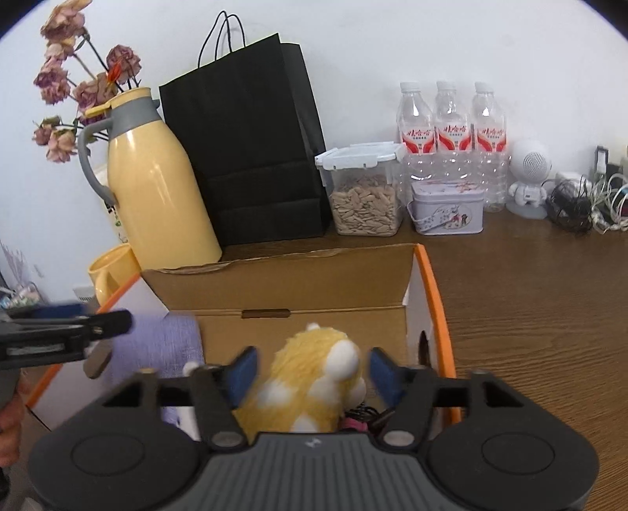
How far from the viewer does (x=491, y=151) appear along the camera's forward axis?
37.2 cm

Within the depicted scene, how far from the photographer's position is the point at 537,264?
0.296 metres

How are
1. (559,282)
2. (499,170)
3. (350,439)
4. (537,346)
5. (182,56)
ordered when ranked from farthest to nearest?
1. (182,56)
2. (499,170)
3. (559,282)
4. (537,346)
5. (350,439)

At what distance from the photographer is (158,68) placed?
1.442ft

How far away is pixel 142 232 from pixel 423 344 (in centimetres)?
39.1

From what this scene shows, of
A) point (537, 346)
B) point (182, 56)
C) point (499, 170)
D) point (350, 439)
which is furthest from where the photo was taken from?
point (182, 56)

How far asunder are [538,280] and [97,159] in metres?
1.008

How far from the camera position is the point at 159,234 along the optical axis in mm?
376

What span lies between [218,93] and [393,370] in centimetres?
47.1

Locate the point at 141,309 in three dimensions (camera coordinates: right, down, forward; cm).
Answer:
(-21.6, 3.1, 31.6)

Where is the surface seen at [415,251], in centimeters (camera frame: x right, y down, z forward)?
(8.7, -2.8, 24.1)

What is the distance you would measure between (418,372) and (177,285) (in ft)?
1.007

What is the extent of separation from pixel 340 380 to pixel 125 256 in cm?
41.8

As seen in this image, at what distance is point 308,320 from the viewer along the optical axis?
298 millimetres

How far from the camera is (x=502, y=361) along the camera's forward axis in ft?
0.667

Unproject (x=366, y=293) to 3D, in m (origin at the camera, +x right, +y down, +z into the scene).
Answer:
(0.050, 0.009, 0.282)

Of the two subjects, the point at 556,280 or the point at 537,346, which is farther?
the point at 556,280

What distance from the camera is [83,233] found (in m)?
0.789

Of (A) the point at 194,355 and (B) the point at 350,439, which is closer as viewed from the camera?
(B) the point at 350,439

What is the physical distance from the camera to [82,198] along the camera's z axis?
2.295ft

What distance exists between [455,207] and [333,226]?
0.669ft

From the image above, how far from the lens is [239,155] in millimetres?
428

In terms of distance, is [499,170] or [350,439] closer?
[350,439]
